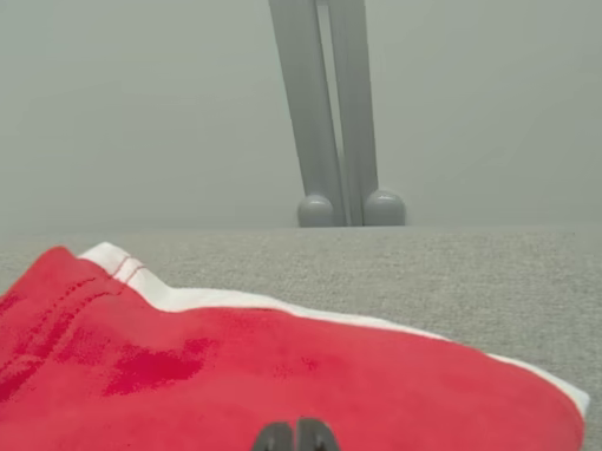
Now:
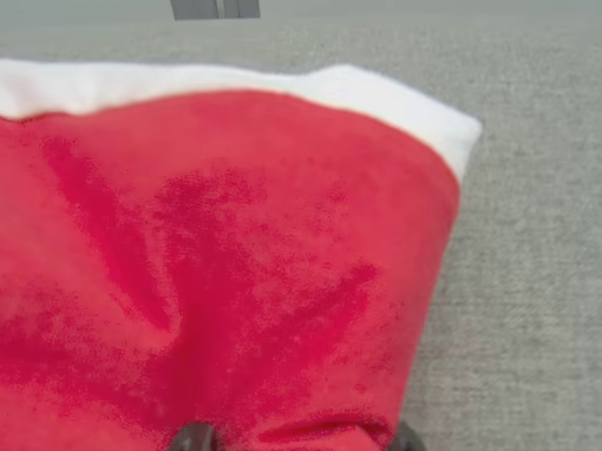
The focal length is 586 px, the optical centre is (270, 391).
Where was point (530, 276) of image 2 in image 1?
out of view
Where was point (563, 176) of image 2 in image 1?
out of view
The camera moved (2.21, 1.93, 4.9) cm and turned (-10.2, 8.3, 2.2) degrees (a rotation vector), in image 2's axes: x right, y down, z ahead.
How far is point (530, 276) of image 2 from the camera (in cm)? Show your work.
Same point in image 1: out of view, so can't triangulate
Depth ≈ 11.7 cm
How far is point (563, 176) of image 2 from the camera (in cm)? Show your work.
Same point in image 1: out of view, so can't triangulate
Depth ≈ 13.5 cm
